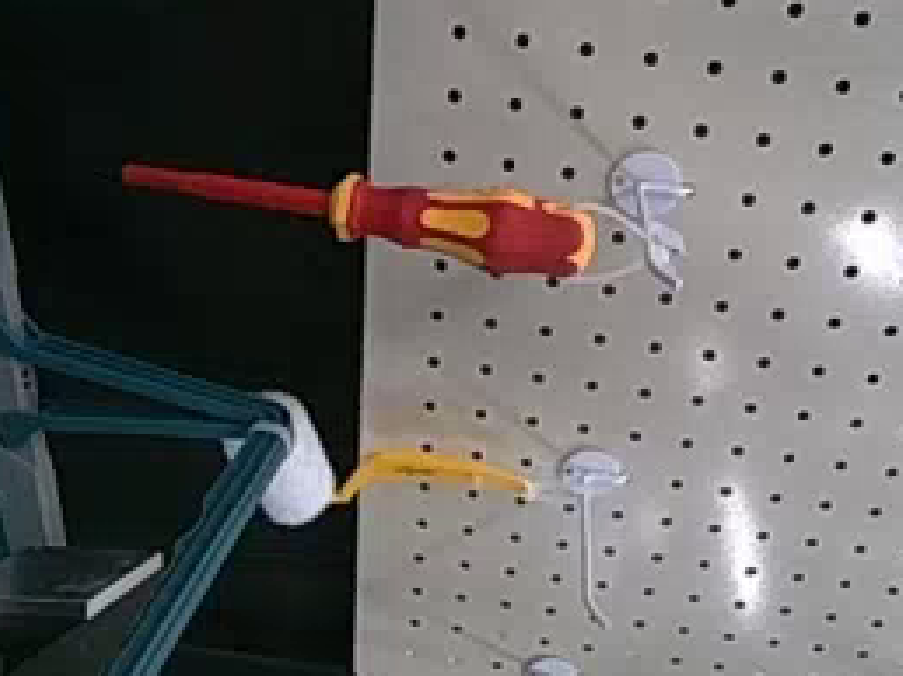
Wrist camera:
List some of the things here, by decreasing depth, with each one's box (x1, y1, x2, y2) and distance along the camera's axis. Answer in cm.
1. metal pegboard hook: [560, 448, 630, 630], 43.2 cm
2. yellow curved plastic part: [336, 448, 536, 504], 42.3 cm
3. metal pegboard hook: [609, 151, 696, 291], 36.1 cm
4. yellow curved plastic part: [420, 207, 490, 238], 29.1 cm
5. yellow curved plastic part: [329, 172, 364, 242], 28.8 cm
6. red screwdriver: [122, 165, 595, 277], 28.7 cm

